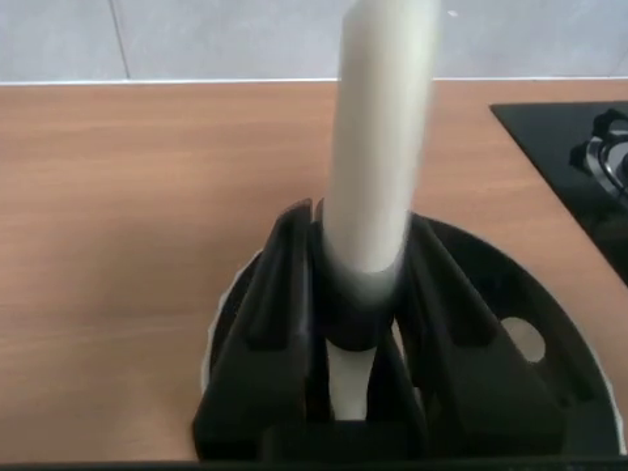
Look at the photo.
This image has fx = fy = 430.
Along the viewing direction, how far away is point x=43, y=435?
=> 11.3 inches
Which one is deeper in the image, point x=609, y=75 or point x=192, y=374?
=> Point x=609, y=75
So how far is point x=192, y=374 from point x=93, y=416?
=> 2.8 inches
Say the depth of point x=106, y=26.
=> 19.7 inches
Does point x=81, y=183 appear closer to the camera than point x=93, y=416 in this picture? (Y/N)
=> N
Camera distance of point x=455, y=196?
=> 19.7 inches
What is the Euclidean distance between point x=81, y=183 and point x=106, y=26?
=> 8.1 inches
